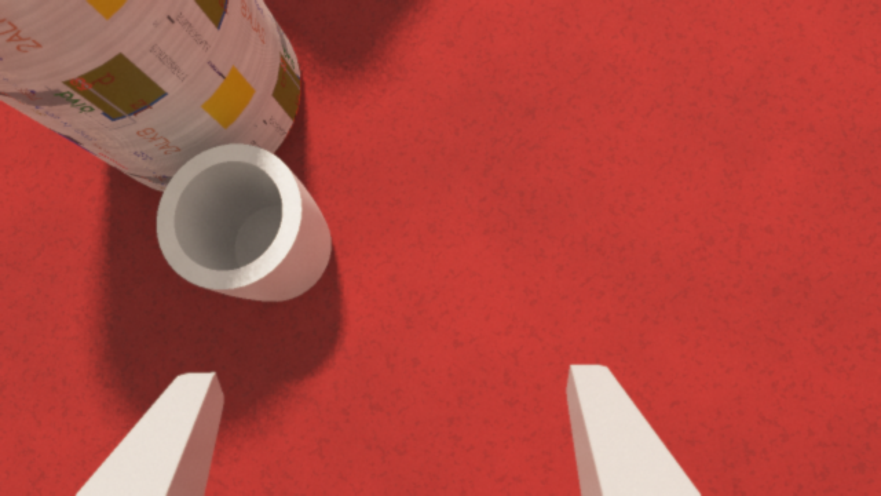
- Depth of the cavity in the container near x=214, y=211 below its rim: 3 centimeters
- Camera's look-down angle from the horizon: 75 deg
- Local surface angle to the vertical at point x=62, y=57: 0 deg
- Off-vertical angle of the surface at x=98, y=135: 0 deg
